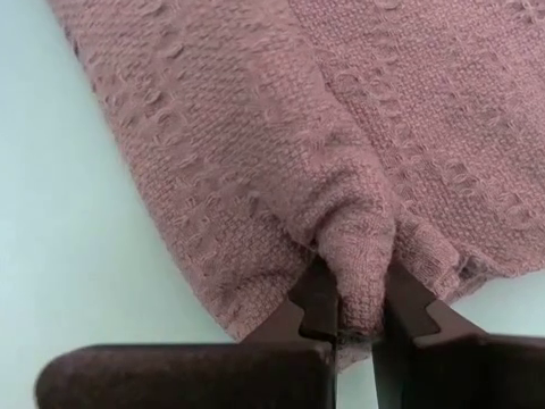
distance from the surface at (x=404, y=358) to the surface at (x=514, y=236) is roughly 7.1 cm
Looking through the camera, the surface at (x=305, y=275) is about 8.7 cm away.
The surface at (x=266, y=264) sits 10.7 cm from the camera.
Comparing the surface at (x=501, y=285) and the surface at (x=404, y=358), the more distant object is the surface at (x=501, y=285).
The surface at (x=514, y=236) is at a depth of 10.9 cm.
